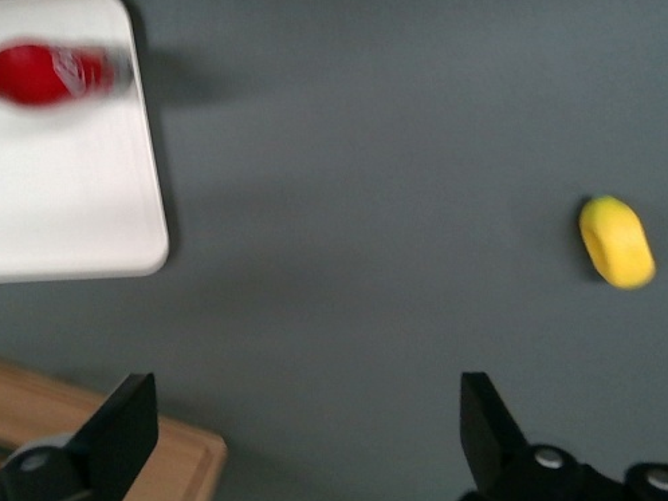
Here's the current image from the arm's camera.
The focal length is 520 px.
What would a ruler say the lemon is, lengthwise, in cm?
8.7 centimeters

The lemon — depth, in cm?
43.1 centimeters

